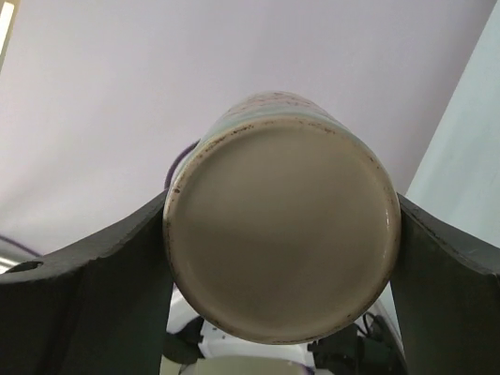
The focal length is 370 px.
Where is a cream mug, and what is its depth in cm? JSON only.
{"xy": [281, 210], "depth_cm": 11.0}
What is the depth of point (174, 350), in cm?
60.7
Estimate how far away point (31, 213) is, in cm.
85.2
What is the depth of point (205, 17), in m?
0.784
